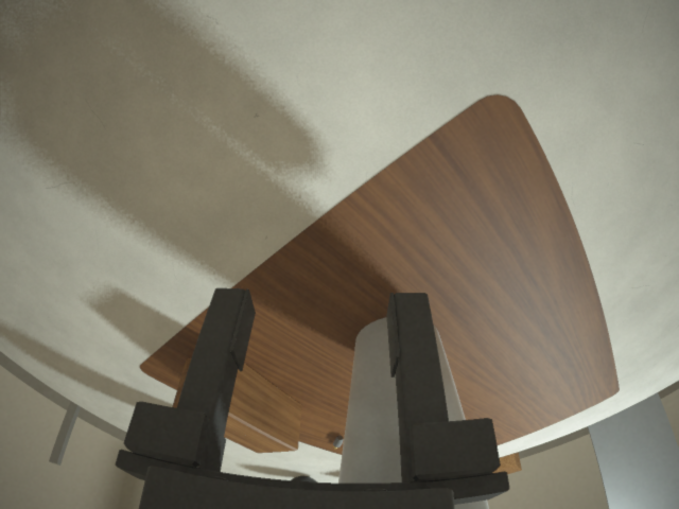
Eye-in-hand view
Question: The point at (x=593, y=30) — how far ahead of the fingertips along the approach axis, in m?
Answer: 0.032 metres

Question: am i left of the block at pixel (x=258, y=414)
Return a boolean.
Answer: false

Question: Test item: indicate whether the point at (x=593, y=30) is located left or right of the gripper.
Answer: right

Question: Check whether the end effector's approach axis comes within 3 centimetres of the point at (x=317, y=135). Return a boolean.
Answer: false

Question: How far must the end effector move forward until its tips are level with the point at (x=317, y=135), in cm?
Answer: 3.2 centimetres

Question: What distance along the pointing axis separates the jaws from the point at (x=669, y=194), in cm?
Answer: 3.3 centimetres

